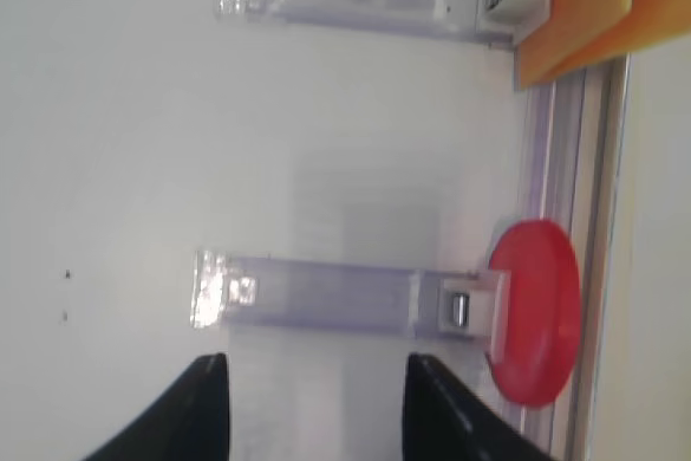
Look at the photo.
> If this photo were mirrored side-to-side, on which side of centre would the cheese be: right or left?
left
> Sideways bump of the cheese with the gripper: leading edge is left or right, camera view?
right
